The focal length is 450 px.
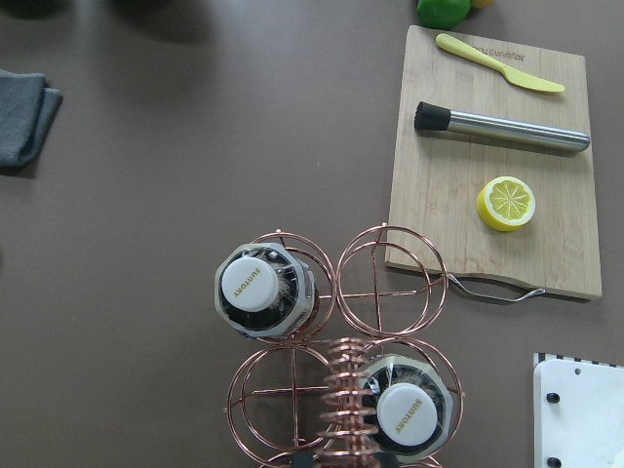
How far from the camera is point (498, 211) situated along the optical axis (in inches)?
19.58

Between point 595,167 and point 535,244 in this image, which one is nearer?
point 535,244

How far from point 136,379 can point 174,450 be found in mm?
77

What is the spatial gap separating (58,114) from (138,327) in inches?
10.79

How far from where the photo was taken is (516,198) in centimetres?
50.5

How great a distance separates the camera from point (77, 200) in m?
0.50

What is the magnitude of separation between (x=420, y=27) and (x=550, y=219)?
0.30 m

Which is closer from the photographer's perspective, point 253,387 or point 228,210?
point 253,387

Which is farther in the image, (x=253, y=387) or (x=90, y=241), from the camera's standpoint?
(x=90, y=241)

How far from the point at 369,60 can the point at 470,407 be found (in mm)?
430

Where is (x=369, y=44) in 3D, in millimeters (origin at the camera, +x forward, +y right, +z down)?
(598, 75, -254)

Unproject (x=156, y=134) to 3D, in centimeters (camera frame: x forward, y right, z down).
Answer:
(53.2, -18.3, -12.0)

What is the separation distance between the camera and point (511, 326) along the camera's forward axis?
48.8cm

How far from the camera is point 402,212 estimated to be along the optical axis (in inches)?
19.97

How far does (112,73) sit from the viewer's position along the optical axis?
0.56 metres

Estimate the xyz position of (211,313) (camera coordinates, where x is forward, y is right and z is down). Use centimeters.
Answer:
(46.9, -10.5, 7.9)

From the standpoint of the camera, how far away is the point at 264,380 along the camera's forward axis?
0.45 m

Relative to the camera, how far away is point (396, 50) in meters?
0.60

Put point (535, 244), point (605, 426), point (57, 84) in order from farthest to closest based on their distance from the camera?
point (57, 84), point (535, 244), point (605, 426)

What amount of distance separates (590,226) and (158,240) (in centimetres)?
49.0

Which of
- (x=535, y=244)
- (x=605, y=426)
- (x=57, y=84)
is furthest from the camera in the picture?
(x=57, y=84)

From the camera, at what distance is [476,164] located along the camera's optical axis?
1.772ft

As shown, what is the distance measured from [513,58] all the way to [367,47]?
196 mm
